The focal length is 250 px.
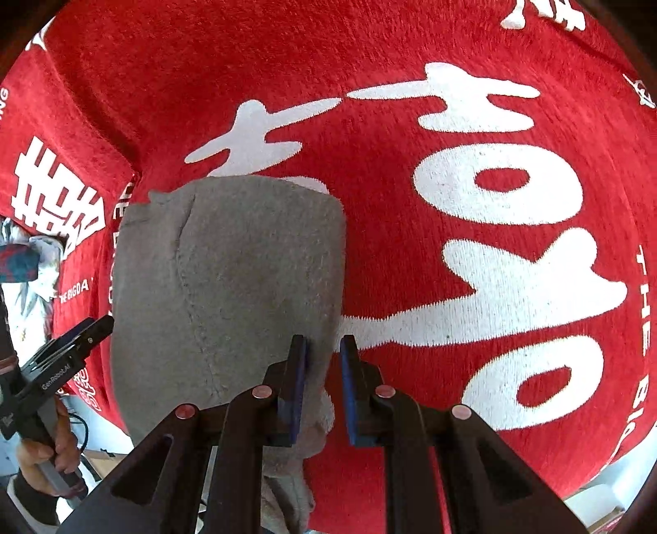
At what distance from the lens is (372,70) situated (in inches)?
6.97

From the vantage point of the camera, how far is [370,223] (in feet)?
0.52

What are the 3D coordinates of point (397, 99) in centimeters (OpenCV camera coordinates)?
(6.2, -15.1, 16.5)

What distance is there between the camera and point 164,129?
0.768 ft

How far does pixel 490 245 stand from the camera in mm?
129

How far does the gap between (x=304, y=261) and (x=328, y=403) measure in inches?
3.64

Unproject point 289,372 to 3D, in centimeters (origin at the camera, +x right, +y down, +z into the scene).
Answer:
(-1.3, 3.5, 9.0)

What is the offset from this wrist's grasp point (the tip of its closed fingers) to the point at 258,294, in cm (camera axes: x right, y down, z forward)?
(-3.6, -2.8, 0.2)

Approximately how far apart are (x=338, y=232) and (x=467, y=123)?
0.14 m

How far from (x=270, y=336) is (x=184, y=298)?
65mm

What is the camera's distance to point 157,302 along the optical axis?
0.15m

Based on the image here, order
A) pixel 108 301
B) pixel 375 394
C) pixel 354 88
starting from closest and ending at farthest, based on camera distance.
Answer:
pixel 375 394, pixel 354 88, pixel 108 301

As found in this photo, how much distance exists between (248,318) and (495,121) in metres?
0.23

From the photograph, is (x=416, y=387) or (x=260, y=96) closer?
(x=416, y=387)

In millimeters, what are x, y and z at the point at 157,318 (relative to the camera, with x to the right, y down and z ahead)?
(-118, 27, 150)

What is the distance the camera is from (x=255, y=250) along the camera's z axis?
13.6 centimetres

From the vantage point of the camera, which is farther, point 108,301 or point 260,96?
point 108,301

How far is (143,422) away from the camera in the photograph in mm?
143

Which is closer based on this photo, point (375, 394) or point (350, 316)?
point (375, 394)

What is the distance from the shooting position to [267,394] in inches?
3.03

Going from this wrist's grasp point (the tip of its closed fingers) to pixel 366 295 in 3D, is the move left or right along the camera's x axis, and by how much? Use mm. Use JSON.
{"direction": "right", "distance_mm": 25}

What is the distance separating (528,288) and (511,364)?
0.158 ft

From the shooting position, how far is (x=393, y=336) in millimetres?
143

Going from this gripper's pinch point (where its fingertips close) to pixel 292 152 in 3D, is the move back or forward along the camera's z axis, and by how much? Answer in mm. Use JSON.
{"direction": "forward", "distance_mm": 59}

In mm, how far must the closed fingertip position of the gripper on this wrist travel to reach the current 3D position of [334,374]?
33

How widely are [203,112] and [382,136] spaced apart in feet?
0.70

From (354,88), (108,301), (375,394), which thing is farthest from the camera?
(108,301)
